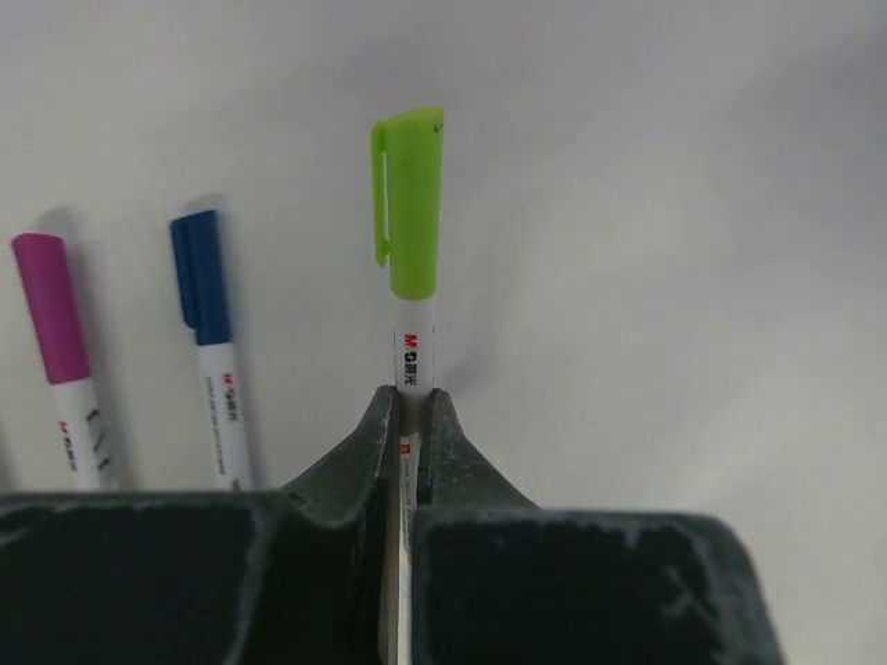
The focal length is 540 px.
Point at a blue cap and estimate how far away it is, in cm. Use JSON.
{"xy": [196, 232], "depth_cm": 16.2}
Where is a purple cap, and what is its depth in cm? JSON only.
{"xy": [38, 252], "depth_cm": 14.8}
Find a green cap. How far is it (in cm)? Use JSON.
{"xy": [408, 139], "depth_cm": 10.7}
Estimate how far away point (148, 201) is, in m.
0.16
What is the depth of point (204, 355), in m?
0.17
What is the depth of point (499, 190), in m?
0.19
